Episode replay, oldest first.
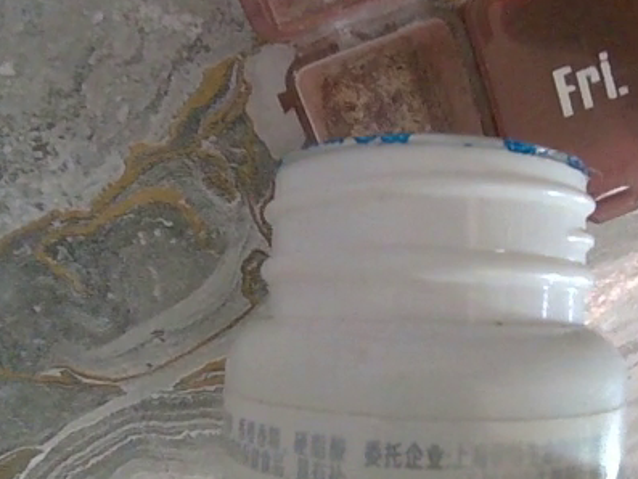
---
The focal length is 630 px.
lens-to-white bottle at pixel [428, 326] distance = 2.3 in
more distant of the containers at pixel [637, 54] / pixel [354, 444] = the containers at pixel [637, 54]
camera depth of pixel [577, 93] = 3.6 in
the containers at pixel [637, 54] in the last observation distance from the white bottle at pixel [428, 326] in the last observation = 2.4 in
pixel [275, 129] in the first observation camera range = 4.6 in
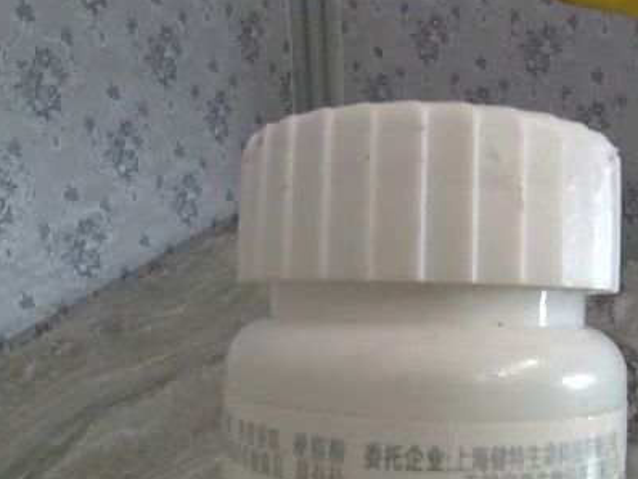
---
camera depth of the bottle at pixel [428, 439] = 1.9 in
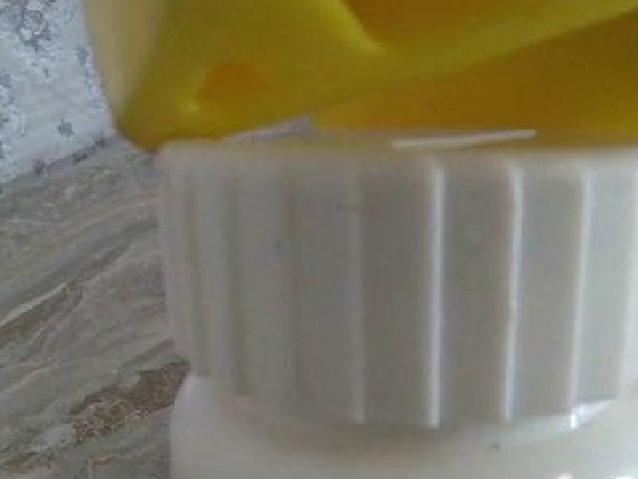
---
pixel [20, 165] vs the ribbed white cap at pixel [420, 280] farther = pixel [20, 165]
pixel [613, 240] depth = 1.6 in
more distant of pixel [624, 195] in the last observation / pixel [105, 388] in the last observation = pixel [105, 388] in the last observation
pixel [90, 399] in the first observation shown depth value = 5.0 in
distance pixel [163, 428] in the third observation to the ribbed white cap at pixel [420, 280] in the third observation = 10.4 in
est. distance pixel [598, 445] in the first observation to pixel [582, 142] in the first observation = 2.0 in
